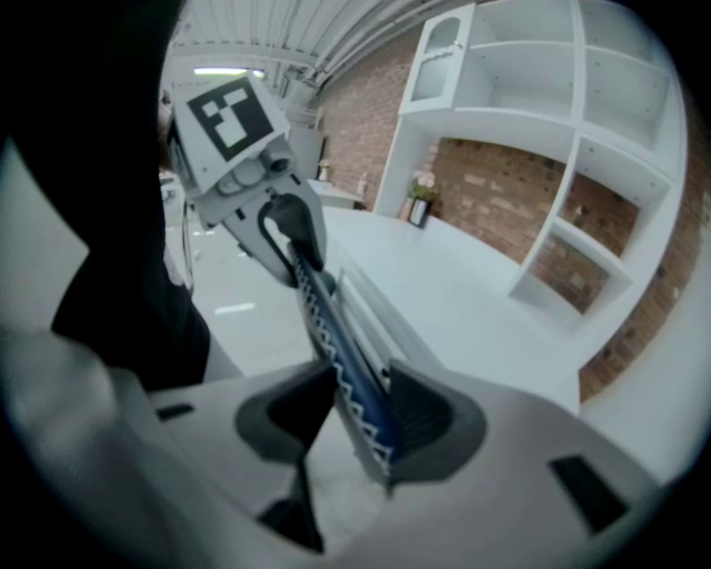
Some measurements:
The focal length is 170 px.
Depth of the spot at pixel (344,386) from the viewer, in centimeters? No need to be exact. 10 cm
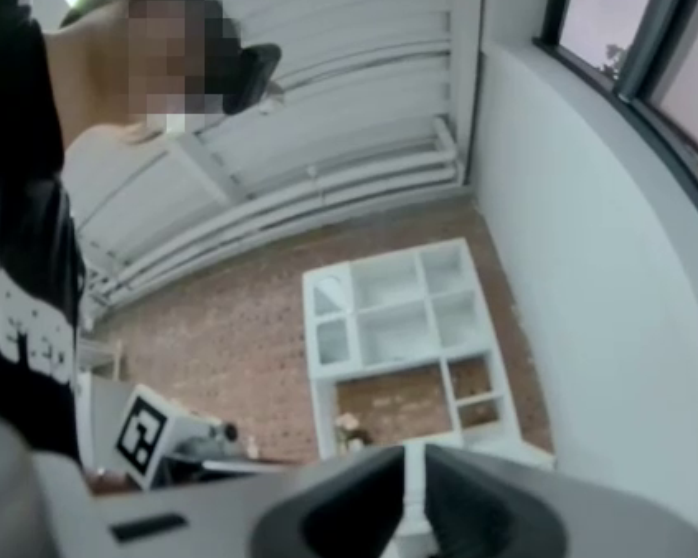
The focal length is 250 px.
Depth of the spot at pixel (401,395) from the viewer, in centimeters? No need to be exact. 139 cm
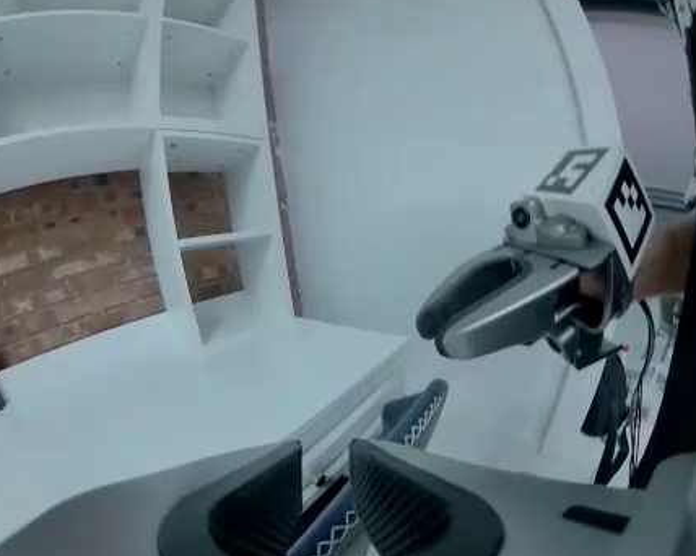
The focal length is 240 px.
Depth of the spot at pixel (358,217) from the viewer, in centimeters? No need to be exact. 90 cm
